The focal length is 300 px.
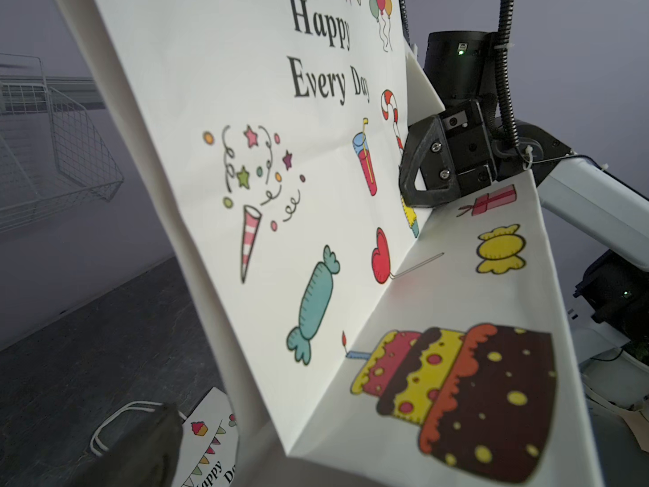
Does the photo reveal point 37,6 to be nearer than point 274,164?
No

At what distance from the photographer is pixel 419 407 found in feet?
0.254

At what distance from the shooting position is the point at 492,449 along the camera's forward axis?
0.202 feet

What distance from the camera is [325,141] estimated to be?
5.24 inches

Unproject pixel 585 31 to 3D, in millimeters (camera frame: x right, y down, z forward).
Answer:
(441, -337, 516)

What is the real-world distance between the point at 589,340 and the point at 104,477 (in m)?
0.489

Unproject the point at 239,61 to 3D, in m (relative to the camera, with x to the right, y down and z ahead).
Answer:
(-0.026, -0.051, 0.091)

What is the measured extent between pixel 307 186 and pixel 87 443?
538mm

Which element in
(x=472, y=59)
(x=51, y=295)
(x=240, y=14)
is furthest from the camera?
(x=51, y=295)

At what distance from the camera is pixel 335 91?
0.143m

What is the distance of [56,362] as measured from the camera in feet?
1.656

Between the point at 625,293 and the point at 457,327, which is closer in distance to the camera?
the point at 457,327

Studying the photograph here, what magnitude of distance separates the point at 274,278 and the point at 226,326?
0.021 m

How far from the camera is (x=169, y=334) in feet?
1.960

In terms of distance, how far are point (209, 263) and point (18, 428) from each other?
0.588m

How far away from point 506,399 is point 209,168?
8.9 centimetres

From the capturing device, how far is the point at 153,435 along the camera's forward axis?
82 mm

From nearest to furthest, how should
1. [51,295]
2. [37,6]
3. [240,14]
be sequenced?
[240,14] → [37,6] → [51,295]

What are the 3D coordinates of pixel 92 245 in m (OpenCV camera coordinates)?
(-0.473, 0.004, 0.607)

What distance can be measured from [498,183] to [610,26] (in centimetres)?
53.6

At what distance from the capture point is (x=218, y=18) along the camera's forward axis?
8.6 centimetres

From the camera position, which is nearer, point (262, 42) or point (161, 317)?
point (262, 42)

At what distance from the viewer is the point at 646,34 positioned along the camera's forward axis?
0.491 metres
